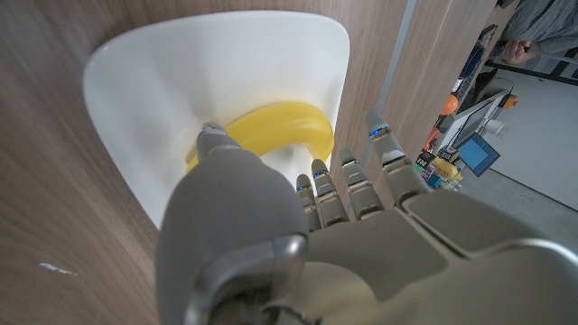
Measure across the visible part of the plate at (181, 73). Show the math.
True size ≈ 20.3 cm
Edge pixels: (102, 143), (347, 64)
Apparent size = sqrt((347 - 102)^2 + (143 - 64)^2) = 257 px
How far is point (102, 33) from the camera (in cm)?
11.3
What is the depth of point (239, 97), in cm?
16.3
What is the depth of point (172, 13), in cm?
12.5
